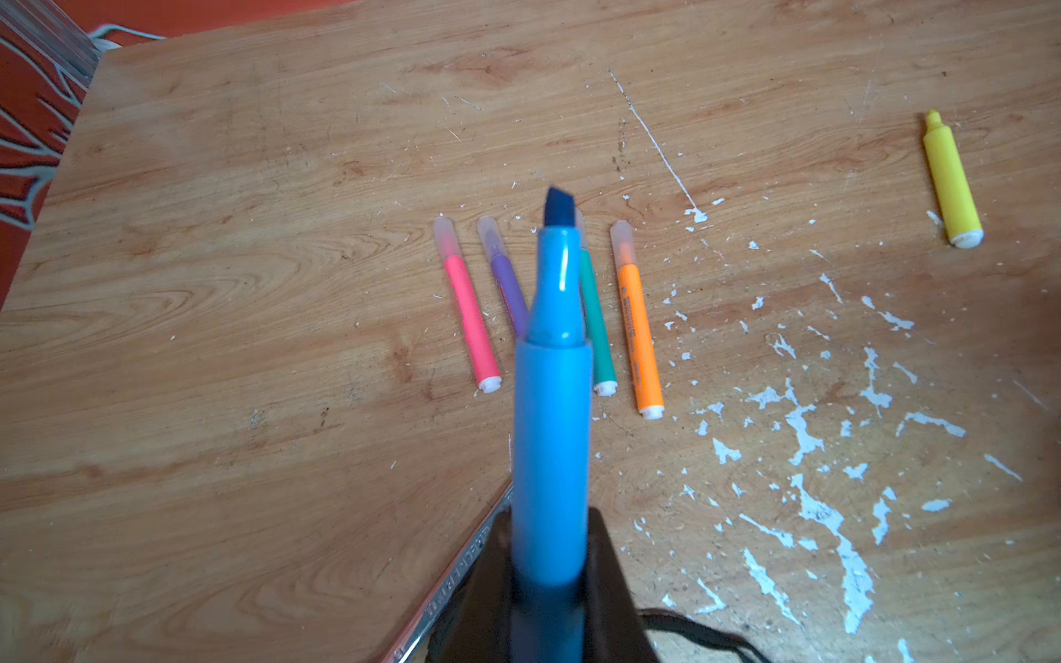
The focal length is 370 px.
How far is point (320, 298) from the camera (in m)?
0.284
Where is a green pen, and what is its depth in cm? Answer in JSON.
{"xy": [605, 383], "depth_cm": 23.3}
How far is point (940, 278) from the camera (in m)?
0.258
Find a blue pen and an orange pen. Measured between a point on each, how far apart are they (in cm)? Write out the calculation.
Blue pen: at (554, 353), depth ≈ 6.5 cm
Orange pen: at (631, 295), depth ≈ 25.3 cm
Offset in the image plane ≈ 6.3 cm
Depth offset = 25.3 - 6.5 = 18.8 cm
Total distance = sqrt(offset in the image plane^2 + depth offset^2) = sqrt(6.3^2 + 18.8^2) = 19.8 cm
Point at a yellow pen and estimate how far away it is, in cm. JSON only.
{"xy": [945, 162], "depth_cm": 28.0}
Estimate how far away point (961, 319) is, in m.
0.246
